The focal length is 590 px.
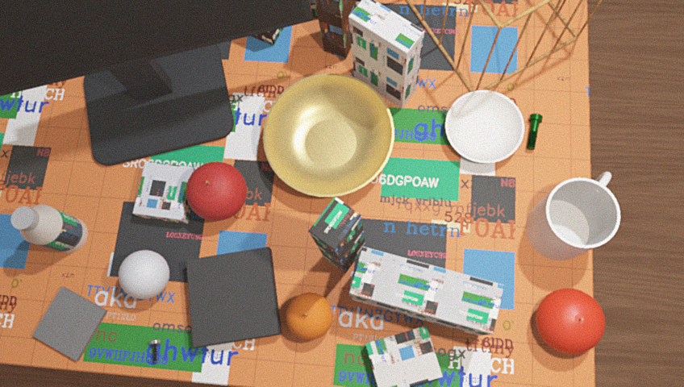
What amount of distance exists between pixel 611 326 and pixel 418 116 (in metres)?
0.839

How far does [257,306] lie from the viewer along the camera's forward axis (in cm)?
79.6

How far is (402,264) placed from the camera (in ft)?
2.368

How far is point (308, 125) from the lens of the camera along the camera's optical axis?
0.883 m

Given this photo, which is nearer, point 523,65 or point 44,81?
point 44,81

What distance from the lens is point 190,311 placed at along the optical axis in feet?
2.625

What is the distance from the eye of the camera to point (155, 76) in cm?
84.9

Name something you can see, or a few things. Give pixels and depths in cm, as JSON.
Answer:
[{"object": "bowl", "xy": [328, 135], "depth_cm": 87.8}, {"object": "box", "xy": [385, 51], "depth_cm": 75.1}, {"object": "tile", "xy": [69, 323], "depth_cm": 82.6}]

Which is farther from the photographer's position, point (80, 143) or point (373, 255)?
point (80, 143)

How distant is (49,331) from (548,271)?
701mm

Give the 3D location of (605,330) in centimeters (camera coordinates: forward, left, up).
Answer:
(137.9, -61.9, -32.3)

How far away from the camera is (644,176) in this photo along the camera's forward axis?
146.7cm

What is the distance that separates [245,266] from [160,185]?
0.574ft

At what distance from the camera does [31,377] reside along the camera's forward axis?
1435 mm

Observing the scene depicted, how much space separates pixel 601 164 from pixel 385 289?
3.258 feet

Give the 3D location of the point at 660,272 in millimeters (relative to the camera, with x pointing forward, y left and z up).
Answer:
(1405, -762, -190)

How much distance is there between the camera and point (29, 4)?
63.1cm

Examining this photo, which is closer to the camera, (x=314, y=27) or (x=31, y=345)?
(x=31, y=345)
